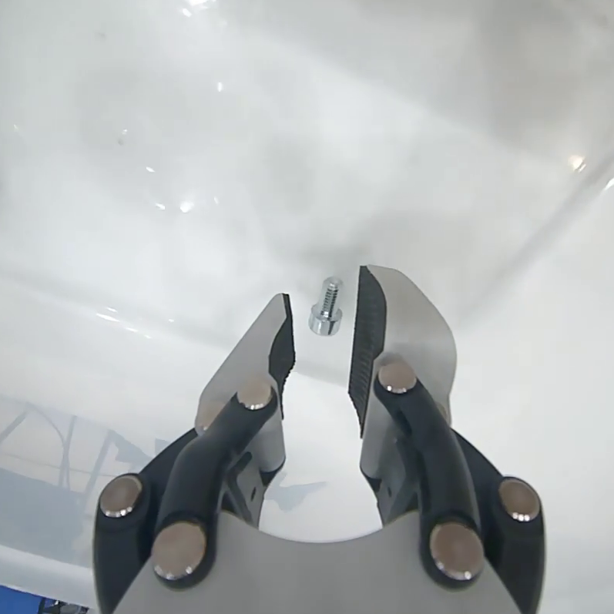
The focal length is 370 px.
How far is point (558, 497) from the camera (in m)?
0.269
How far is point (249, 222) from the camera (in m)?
0.135
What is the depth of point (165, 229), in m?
0.140
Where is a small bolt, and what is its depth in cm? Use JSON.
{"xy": [326, 308], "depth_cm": 15.1}
